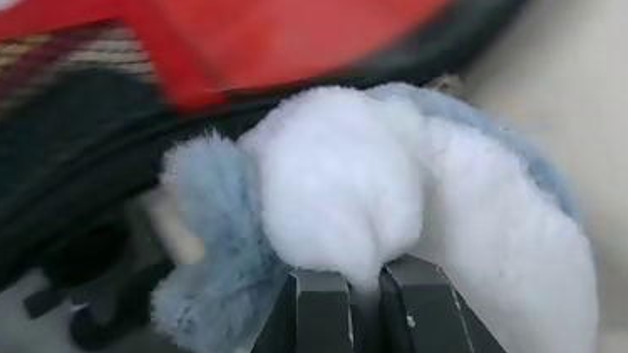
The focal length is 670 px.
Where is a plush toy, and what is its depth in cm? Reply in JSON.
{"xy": [349, 181], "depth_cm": 9.4}
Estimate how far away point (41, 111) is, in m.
0.186
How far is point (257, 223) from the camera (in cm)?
10.0
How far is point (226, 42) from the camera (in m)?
0.194
